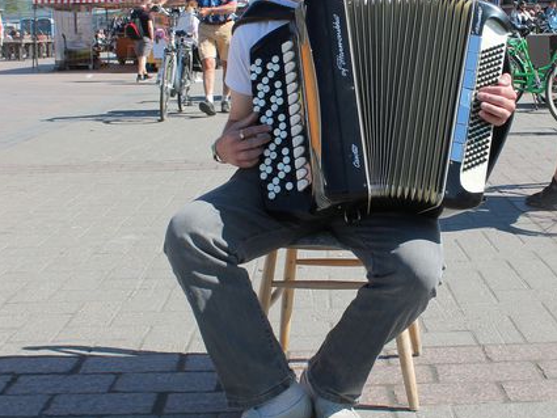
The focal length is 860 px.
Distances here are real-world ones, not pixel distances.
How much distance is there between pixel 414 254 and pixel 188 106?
411 inches

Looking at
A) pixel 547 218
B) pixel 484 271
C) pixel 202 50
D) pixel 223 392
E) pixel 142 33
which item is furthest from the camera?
pixel 142 33

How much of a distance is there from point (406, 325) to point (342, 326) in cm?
20

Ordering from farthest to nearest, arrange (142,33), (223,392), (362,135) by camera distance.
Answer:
(142,33), (223,392), (362,135)

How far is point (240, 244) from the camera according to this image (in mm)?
2691

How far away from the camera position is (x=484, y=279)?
13.4 ft

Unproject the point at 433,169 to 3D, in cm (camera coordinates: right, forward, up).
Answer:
(45, 248, 11)

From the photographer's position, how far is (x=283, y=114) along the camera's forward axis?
99.0 inches

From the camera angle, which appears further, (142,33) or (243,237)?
(142,33)

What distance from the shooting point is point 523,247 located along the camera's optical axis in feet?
15.1

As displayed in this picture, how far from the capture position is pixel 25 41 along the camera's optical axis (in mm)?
42398

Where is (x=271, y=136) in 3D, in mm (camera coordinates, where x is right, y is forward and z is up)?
(-19, 2558, 214)

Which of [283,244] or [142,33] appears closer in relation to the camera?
[283,244]

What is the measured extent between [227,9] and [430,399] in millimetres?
8455

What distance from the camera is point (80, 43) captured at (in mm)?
26660

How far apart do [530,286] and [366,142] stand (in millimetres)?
1832

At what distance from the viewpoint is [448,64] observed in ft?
8.10

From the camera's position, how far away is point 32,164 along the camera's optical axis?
7867mm

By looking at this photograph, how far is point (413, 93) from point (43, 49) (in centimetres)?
4488

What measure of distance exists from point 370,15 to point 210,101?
8.75 metres

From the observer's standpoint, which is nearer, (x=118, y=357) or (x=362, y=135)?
(x=362, y=135)

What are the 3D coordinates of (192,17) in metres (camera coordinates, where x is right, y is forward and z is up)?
(-1.16, 11.64, 2.58)

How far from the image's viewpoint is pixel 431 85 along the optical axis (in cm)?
247
